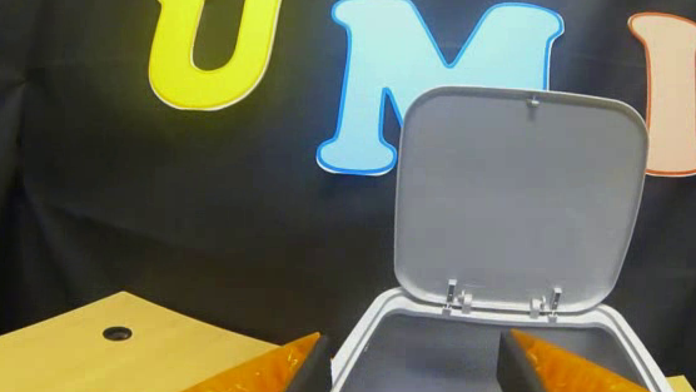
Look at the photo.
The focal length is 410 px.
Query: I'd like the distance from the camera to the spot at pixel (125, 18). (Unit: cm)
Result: approximately 64.2 cm
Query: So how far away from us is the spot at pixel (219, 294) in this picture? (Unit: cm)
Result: approximately 66.4 cm
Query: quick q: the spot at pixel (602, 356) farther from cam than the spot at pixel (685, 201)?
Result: no
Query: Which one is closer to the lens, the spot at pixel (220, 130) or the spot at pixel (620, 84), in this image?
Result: the spot at pixel (620, 84)
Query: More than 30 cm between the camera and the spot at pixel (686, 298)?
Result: yes
